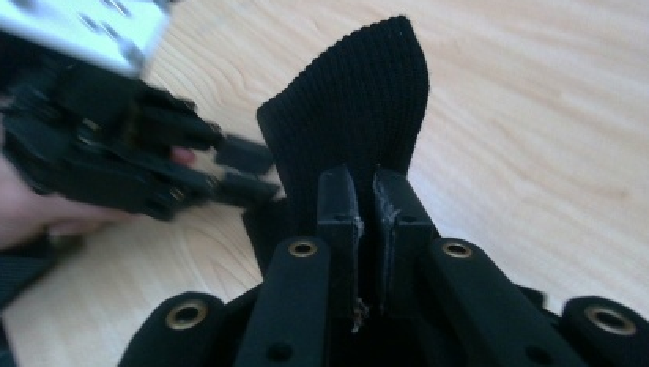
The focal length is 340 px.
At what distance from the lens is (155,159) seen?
0.18 m

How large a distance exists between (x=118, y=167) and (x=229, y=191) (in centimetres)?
5.8

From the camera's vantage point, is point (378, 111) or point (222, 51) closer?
point (378, 111)

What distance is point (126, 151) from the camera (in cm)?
17.8

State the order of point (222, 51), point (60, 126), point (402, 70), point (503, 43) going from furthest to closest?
1. point (222, 51)
2. point (503, 43)
3. point (60, 126)
4. point (402, 70)

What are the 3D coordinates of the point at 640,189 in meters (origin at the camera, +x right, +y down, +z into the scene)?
(0.210, 0.004, 0.226)

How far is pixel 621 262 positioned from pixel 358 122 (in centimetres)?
20.5

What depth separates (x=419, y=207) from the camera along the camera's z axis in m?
0.08

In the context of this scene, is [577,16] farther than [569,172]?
Yes

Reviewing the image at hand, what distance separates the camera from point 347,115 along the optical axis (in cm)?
10.8

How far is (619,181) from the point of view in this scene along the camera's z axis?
0.23 meters

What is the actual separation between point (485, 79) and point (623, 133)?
105 millimetres

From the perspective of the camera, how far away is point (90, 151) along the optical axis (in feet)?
0.56

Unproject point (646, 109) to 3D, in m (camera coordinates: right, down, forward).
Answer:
(0.245, -0.056, 0.257)

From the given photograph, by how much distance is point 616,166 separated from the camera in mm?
237

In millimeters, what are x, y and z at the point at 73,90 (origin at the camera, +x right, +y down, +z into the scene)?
(-123, -45, 166)

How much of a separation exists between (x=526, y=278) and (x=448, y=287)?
0.590 feet

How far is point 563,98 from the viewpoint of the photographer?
27.2 centimetres

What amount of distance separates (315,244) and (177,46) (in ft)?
1.22

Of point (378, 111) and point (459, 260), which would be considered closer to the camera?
point (459, 260)

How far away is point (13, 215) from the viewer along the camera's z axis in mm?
198

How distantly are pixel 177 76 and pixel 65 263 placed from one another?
0.20m

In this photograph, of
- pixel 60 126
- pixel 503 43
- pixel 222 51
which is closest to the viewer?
pixel 60 126
